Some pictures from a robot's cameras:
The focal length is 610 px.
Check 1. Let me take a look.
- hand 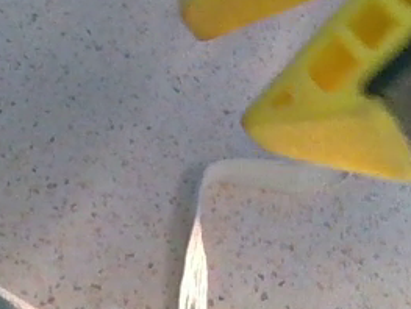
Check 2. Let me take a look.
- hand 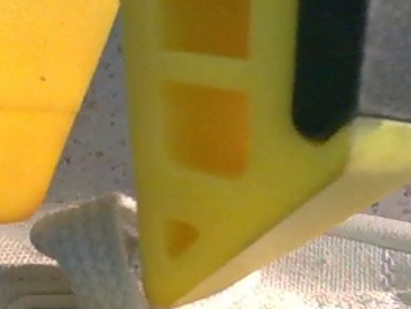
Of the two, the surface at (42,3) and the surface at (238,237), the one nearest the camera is the surface at (238,237).
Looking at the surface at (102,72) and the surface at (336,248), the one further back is the surface at (102,72).
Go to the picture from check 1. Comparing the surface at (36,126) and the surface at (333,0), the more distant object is the surface at (333,0).
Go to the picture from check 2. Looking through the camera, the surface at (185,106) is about 6.5 centimeters away.
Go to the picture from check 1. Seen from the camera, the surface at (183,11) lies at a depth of 18.1 centimeters.
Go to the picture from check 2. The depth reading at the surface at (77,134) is 19.9 centimeters.
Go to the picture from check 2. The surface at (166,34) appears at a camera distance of 6.1 centimeters.
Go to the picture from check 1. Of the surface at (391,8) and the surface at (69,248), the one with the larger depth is the surface at (69,248).
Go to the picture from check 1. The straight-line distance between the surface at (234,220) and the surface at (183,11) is 15.0 centimeters.
